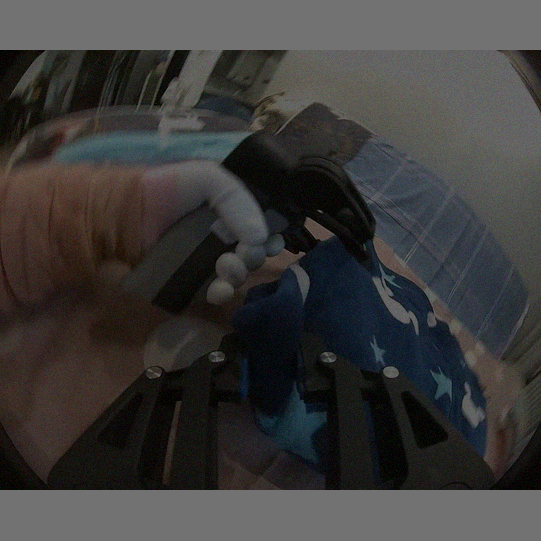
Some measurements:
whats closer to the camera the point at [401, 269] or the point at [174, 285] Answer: The point at [174, 285].
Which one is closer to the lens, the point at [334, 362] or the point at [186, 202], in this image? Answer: The point at [334, 362].
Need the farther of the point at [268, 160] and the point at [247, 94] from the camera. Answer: The point at [247, 94].
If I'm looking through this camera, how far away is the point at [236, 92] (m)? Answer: 2.451 meters.
